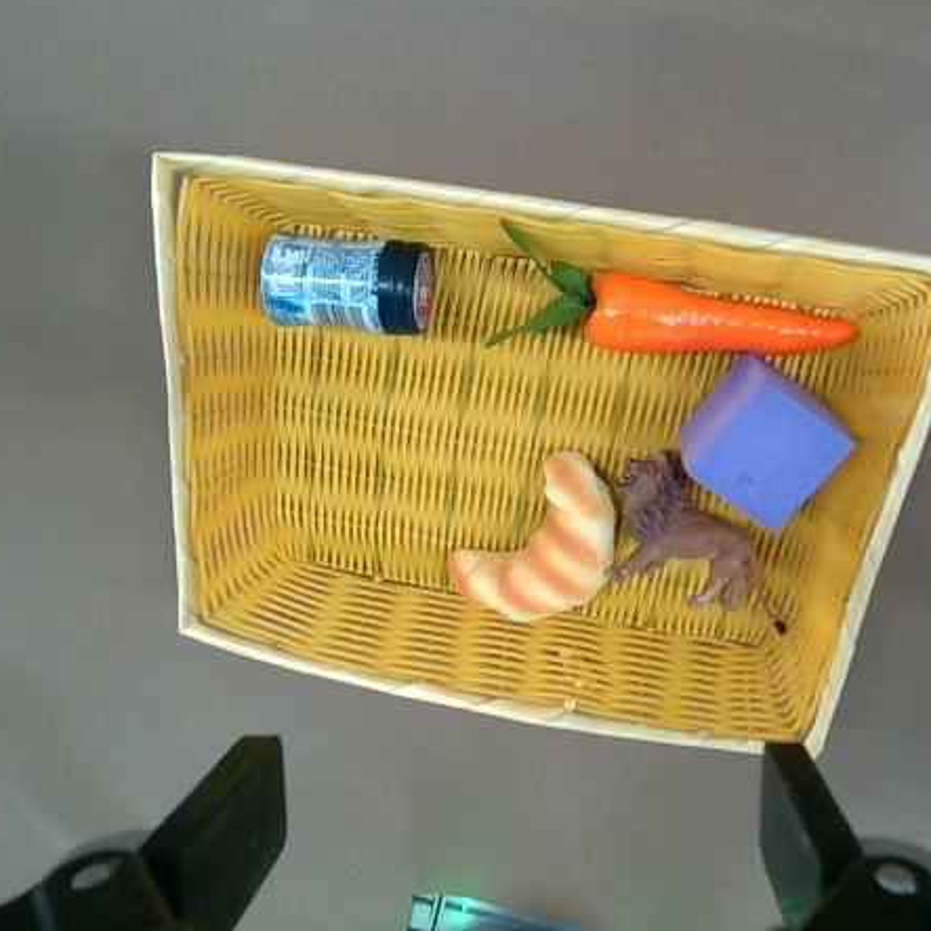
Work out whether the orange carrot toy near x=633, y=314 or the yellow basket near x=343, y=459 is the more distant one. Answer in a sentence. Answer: Of the orange carrot toy near x=633, y=314 and the yellow basket near x=343, y=459, the more distant from the viewpoint is the yellow basket.
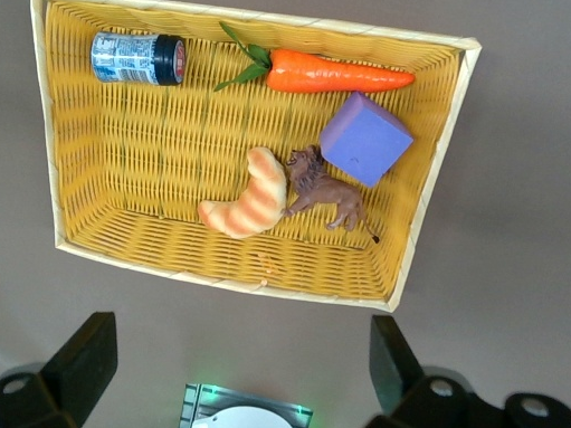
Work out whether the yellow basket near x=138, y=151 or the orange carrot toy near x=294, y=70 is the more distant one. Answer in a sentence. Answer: Of the yellow basket near x=138, y=151 and the orange carrot toy near x=294, y=70, the more distant from the viewpoint is the yellow basket.
